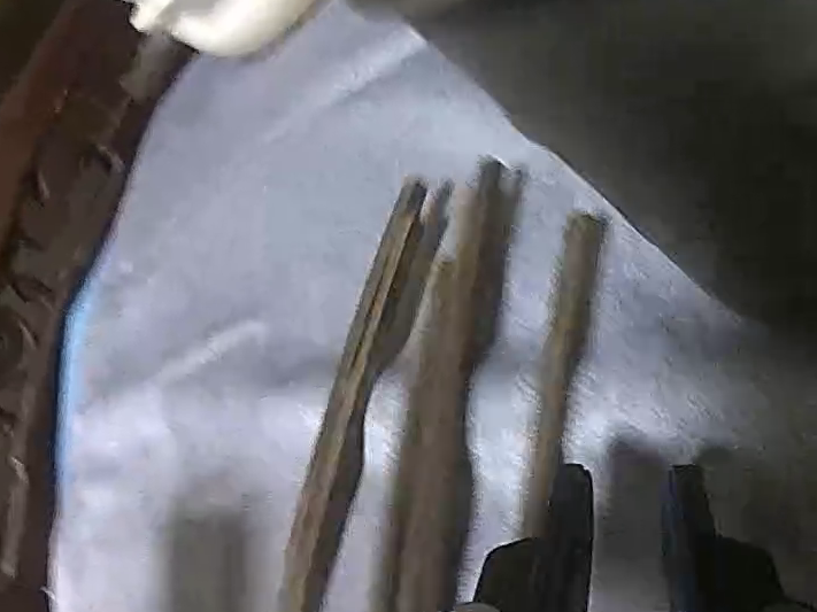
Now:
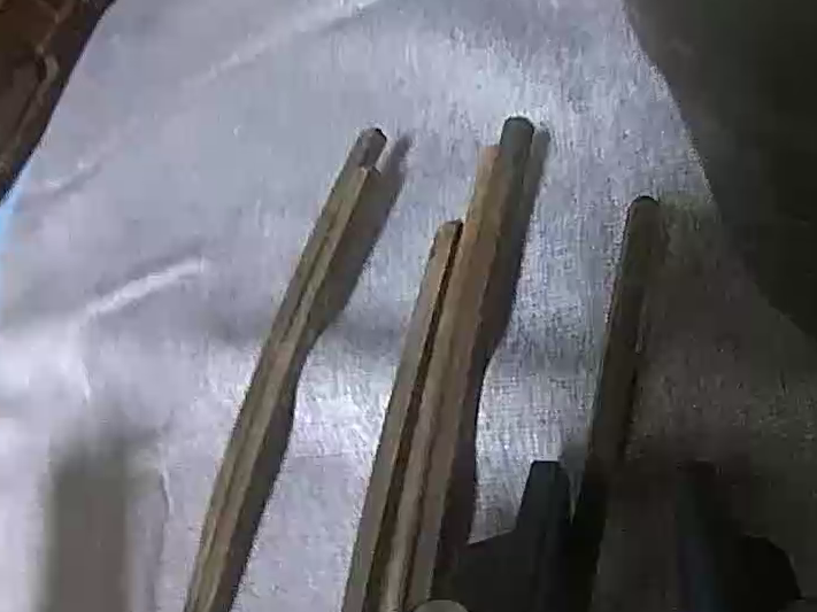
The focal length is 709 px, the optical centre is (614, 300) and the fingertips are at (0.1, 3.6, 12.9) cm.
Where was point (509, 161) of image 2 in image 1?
[484, 197]
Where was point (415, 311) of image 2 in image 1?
[423, 343]
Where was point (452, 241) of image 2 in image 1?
[444, 275]
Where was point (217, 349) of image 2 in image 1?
[271, 399]
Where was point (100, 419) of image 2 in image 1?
[187, 473]
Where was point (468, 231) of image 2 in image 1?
[456, 264]
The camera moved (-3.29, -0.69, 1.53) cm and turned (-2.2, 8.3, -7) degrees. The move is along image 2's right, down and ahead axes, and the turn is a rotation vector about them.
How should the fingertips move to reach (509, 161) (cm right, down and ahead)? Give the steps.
In image 1: (484, 197)
Lens distortion: small
With the camera's turn undone = (484, 197) rotated by (2.2, -8.3, 7) degrees = (389, 142)
Parallax in x = 389 - 509 = -120 px
Pixels from centre = 389 - 614 = -225 px
Depth = (focal length · move right - pixels from centre · move ahead) / parallax = (709 · (-3.29) - (-225) · 1.53) / (-120) = (-2332.61 - (-344.25)) / (-120) = -1988.36 / (-120) = 16.6 cm
Right of the camera = (x - centre x) · depth / focal length = (509 - 614) · 16.6 / 709 = -2.5 cm
Down from the camera = (y - centre y) · depth / focal length = (161 - 300) · 16.6 / 709 = -3.3 cm
Offset = (right, down, depth) - fingertips = (-2.5, -3.3, 16.6) - (0.1, 3.6, 12.9) = (-2.6, -6.9, 3.7) cm
Between the fingers? no
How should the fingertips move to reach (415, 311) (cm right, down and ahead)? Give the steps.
In image 1: (423, 343)
Lens distortion: small
With the camera's turn undone = (423, 343) rotated by (2.2, -8.3, 7) degrees = (306, 286)
Parallax in x = 306 - 415 = -109 px
Pixels from centre = 306 - 614 = -308 px
Depth = (focal length · move right - pixels from centre · move ahead) / parallax = (709 · (-3.29) - (-308) · 1.53) / (-109) = (-2332.61 - (-471.24)) / (-109) = -1861.37 / (-109) = 17.1 cm
Right of the camera = (x - centre x) · depth / focal length = (415 - 614) · 17.1 / 709 = -4.8 cm
Down from the camera = (y - centre y) · depth / focal length = (311 - 300) · 17.1 / 709 = 0.3 cm
Offset = (right, down, depth) - fingertips = (-4.8, 0.3, 17.1) - (0.1, 3.6, 12.9) = (-4.9, -3.3, 4.2) cm
Between the fingers? no
